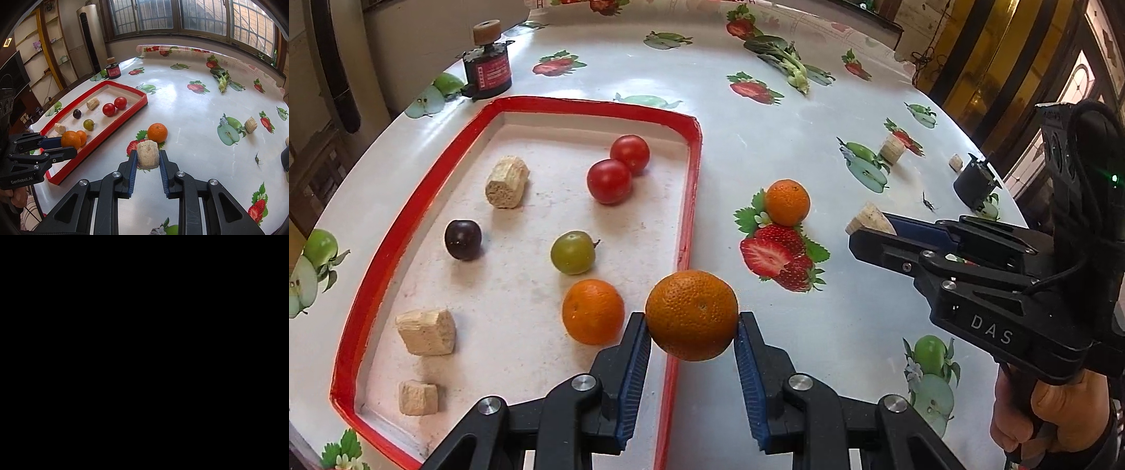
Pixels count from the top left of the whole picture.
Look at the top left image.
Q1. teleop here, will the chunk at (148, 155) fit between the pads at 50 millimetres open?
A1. Yep.

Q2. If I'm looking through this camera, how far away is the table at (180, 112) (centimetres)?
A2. 24.8

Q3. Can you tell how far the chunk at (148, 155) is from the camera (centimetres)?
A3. 10.9

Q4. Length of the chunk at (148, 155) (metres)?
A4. 0.033

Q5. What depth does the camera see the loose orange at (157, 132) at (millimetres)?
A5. 184

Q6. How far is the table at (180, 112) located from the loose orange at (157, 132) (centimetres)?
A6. 9.6

